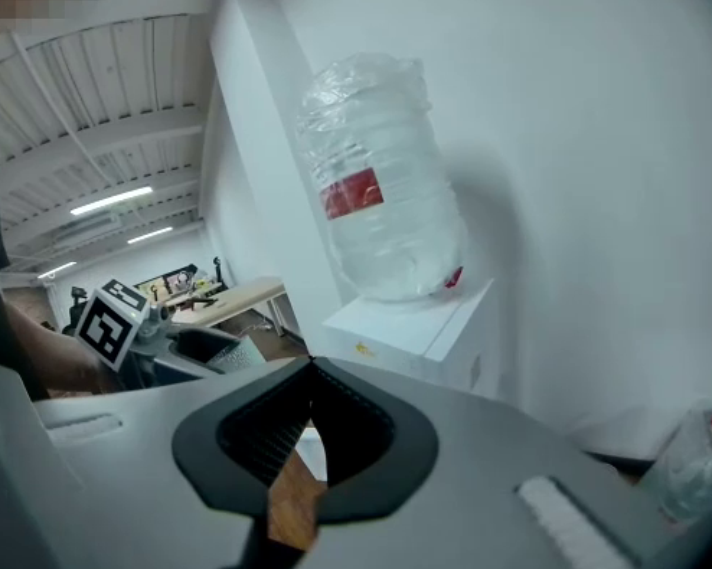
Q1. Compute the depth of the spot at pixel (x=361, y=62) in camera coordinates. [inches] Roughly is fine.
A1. Approximately 10 inches.

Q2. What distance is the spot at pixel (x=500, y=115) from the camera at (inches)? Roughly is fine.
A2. Approximately 14 inches.

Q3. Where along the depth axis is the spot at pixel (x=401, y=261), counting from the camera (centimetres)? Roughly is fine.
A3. Approximately 37 centimetres.

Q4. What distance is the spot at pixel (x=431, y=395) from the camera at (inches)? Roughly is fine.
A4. Approximately 3 inches.

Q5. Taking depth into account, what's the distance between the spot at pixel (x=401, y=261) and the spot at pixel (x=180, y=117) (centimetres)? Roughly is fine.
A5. Approximately 313 centimetres.

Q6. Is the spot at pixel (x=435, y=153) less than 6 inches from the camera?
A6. No.

